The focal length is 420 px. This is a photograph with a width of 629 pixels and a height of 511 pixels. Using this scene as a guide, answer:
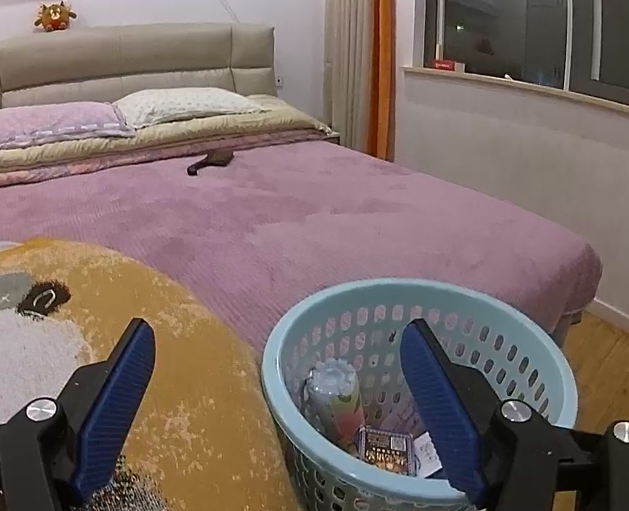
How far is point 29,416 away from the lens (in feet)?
0.227

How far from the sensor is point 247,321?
65.4cm

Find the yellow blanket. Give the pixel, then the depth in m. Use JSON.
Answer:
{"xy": [214, 393], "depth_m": 0.261}

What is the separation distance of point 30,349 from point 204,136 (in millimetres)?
1540

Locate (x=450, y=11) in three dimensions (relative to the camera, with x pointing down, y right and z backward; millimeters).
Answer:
(-1334, 786, -1953)

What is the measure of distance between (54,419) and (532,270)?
3.247ft

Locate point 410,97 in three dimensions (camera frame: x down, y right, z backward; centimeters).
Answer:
(-89.8, 56.4, -224.4)

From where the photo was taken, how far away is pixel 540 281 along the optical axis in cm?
87.7

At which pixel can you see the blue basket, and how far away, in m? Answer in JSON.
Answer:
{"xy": [519, 346], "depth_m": 0.375}

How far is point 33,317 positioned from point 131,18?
2.261m

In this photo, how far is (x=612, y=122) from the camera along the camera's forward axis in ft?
4.418

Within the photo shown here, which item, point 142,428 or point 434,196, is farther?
point 434,196

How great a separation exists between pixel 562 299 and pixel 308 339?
91.1cm

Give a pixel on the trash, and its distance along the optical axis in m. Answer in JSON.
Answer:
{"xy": [387, 448], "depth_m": 0.378}

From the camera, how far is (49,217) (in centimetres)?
99.2

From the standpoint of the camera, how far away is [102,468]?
2.88 inches

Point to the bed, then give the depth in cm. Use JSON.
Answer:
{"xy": [317, 217], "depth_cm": 105.7}

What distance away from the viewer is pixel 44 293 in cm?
33.2

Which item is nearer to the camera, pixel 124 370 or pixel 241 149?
pixel 124 370

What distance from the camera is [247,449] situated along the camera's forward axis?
0.738 feet

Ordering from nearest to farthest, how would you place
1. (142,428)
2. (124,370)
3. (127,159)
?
(124,370)
(142,428)
(127,159)
